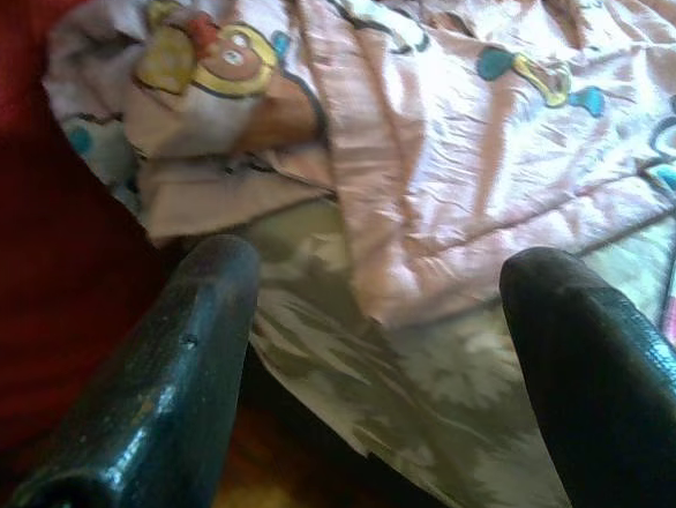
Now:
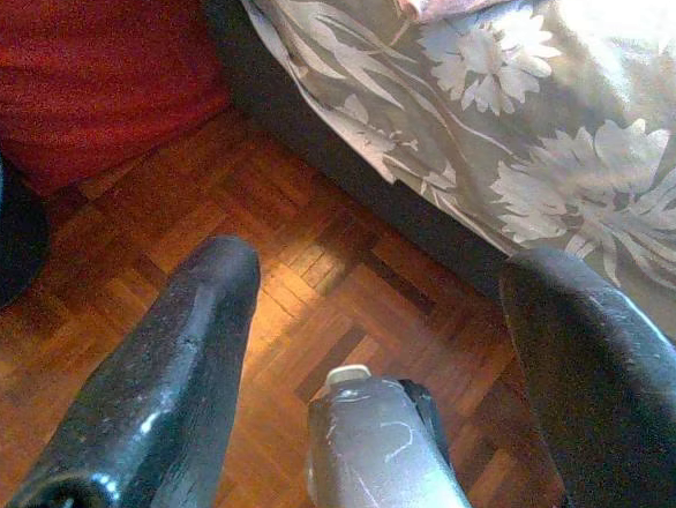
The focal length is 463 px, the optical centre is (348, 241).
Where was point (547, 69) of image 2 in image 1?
[519, 375]
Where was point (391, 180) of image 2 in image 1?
[364, 453]
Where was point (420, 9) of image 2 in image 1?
[384, 323]
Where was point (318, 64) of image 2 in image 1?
[281, 341]
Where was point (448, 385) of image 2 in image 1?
out of view
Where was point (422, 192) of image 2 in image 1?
[398, 467]
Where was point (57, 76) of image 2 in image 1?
[1, 353]
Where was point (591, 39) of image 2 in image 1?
hidden
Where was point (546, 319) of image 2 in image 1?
on the gripper
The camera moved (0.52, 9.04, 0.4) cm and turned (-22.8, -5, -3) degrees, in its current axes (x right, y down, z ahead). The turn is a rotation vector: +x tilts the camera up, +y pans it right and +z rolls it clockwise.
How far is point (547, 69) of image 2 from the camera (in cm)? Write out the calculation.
Same point in image 1: (519, 375)
Lens distortion: small
With the camera's turn undone = (519, 375) rotated by (22.8, 5, 3) degrees = (557, 198)
Parallax in y = 198 - 69 = 129 px
Pixels from centre = 198 - 241 = -43 px
Depth = (focal length * move down - pixels from centre * move ahead) / parallax = (463 * 9.04 - (-43) * 0.4) / 129 = (4185.52 - (-17.2)) / 129 = 4202.72 / 129 = 32.6 cm
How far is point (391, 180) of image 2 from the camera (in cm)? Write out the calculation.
Same point in image 1: (364, 453)
Lens distortion: small
With the camera's turn undone = (364, 453) rotated by (22.8, 5, 3) degrees = (396, 258)
Parallax in y = 258 - 180 = 78 px
Pixels from centre = 258 - 241 = 17 px
Depth = (focal length * move down - pixels from centre * move ahead) / parallax = (463 * 9.04 - 17 * 0.4) / 78 = (4185.52 - 6.8) / 78 = 4178.72 / 78 = 53.6 cm
